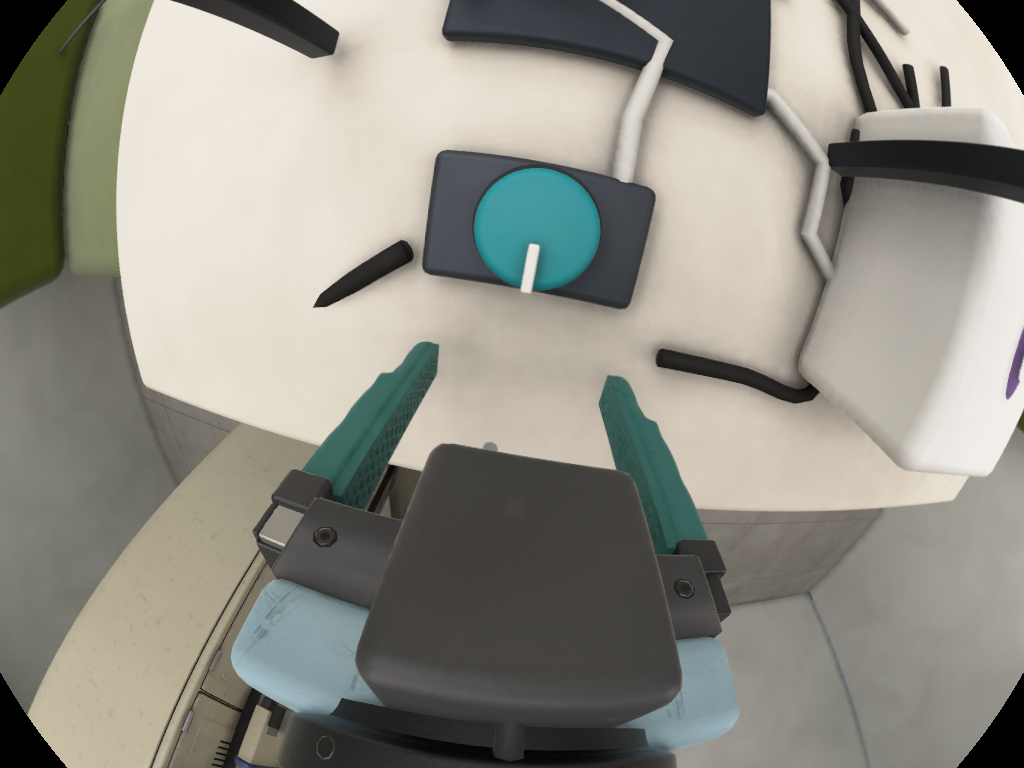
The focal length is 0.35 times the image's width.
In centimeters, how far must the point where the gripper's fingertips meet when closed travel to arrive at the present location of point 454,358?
4.2

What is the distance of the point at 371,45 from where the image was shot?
110 millimetres

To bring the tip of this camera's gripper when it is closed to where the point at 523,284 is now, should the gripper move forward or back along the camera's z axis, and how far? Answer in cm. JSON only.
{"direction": "back", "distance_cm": 4.7}

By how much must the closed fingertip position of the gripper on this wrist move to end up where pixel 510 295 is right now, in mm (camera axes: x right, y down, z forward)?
(-5, -39, 3)

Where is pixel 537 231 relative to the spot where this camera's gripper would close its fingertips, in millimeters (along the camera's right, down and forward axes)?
(5, -49, -52)

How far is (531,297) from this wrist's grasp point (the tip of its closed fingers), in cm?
3.9

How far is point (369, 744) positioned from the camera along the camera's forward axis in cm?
2.1

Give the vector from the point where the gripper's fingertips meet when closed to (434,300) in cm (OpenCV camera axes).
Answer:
(-4.4, -3.8, 0.6)

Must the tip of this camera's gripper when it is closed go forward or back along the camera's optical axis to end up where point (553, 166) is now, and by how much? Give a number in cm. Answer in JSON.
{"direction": "back", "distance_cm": 4.1}

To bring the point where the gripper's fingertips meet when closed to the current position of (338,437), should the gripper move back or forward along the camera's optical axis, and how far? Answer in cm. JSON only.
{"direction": "back", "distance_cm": 7.7}

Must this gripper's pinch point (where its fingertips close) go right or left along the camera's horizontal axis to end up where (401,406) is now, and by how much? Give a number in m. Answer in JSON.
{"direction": "left", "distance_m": 0.042}

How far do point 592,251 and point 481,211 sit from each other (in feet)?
0.138

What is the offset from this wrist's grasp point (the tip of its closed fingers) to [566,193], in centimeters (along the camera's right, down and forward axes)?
(1.4, -6.1, -5.9)

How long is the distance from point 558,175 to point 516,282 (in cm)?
4.2

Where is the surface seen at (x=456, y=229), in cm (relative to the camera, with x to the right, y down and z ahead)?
(-2.4, -6.8, 14.4)

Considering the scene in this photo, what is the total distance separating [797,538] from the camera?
1.352m

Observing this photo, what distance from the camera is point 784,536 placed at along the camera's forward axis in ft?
4.391

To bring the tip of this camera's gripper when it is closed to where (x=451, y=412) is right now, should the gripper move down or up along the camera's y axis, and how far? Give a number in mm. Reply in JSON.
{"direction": "down", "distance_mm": 21}

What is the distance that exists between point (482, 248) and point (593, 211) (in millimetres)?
42

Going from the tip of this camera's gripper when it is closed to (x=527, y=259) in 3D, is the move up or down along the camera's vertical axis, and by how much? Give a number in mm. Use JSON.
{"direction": "up", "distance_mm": 39}
